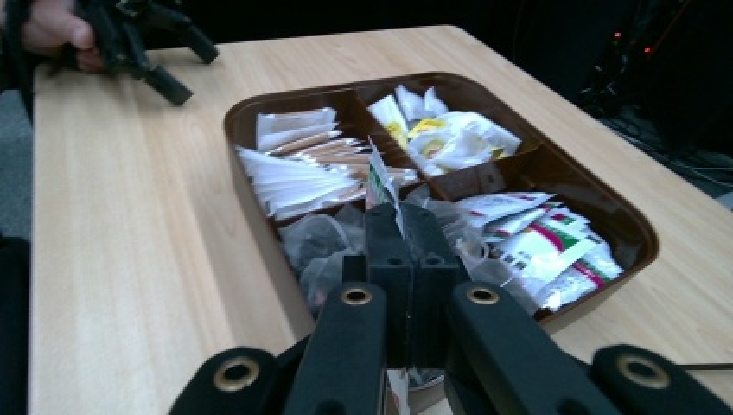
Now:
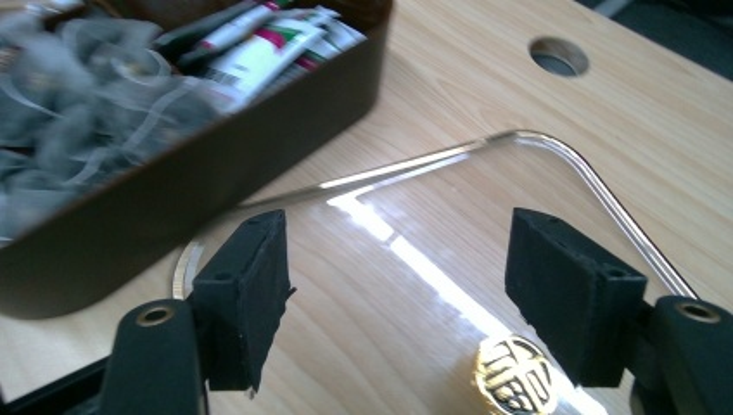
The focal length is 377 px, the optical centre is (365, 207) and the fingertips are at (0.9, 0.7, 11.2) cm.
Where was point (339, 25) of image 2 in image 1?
[592, 232]
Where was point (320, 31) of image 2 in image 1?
[593, 245]
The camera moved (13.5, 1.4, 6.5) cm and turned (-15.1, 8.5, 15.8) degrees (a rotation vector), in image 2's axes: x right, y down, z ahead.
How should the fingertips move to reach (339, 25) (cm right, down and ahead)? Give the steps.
Match in image 1: (592, 232)
Lens distortion: small
With the camera's turn undone = (592, 232) rotated by (15.1, -8.5, -15.8) degrees = (514, 81)
Shift in x = 514 − 339 = 175 px
Pixels from centre = 514 − 365 = 149 px
Depth = (focal length × move right − pixels from centre × move ahead) ÷ shift = (377 × 13.5 − 149 × 6.5) ÷ 175 = (5089.5 − 968.5) ÷ 175 = 4121 ÷ 175 = 23.5 cm
Right of the camera = (x − centre x) × depth ÷ focal length = (339 − 365) × 23.5 ÷ 377 = -1.6 cm
Down from the camera = (y − centre y) × depth ÷ focal length = (25 − 207) × 23.5 ÷ 377 = -11.3 cm
From the fingertips = (right, down, depth) − fingertips = (-1.6, -11.3, 23.5) − (0.9, 0.7, 11.2) = (-2.5, -12.0, 12.3) cm
If I closed now, would that point be between the fingertips? no
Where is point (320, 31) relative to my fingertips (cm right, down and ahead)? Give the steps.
Match in image 1: (593, 245)
Lens distortion: small
With the camera's turn undone = (593, 245) rotated by (15.1, -8.5, -15.8) degrees = (516, 93)
Shift in x = 516 − 320 = 196 px
Pixels from centre = 516 − 365 = 151 px
Depth = (focal length × move right − pixels from centre × move ahead) ÷ shift = (377 × 13.5 − 151 × 6.5) ÷ 196 = (5089.5 − 981.5) ÷ 196 = 4108 ÷ 196 = 21.0 cm
Right of the camera = (x − centre x) × depth ÷ focal length = (320 − 365) × 21.0 ÷ 377 = -2.5 cm
Down from the camera = (y − centre y) × depth ÷ focal length = (31 − 207) × 21.0 ÷ 377 = -9.8 cm
From the fingertips = (right, down, depth) − fingertips = (-2.5, -9.8, 21.0) − (0.9, 0.7, 11.2) = (-3.4, -10.5, 9.8) cm
If I closed now, would that point be between the fingertips? no
